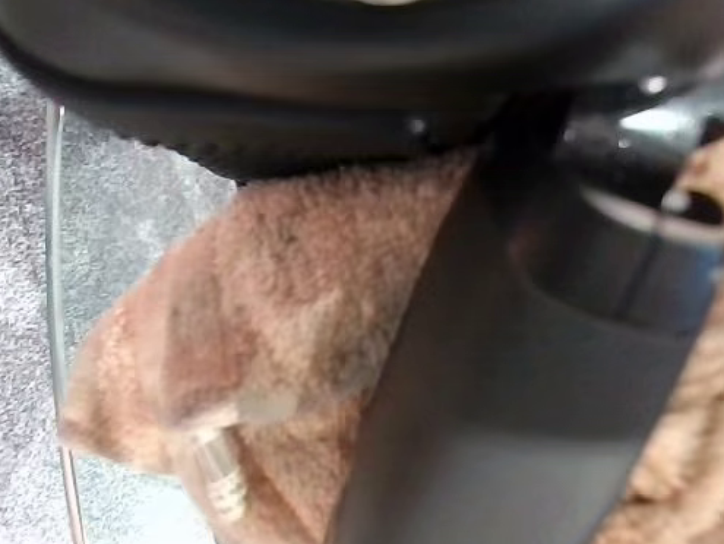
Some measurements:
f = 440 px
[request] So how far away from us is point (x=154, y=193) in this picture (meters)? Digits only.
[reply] 0.577
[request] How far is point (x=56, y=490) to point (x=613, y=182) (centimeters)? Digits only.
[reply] 65.0
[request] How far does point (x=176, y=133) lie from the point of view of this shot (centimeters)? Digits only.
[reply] 6.7
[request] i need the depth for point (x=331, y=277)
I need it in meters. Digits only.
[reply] 0.070
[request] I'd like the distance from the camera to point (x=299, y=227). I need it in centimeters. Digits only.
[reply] 7.3
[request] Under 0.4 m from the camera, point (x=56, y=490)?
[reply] No.
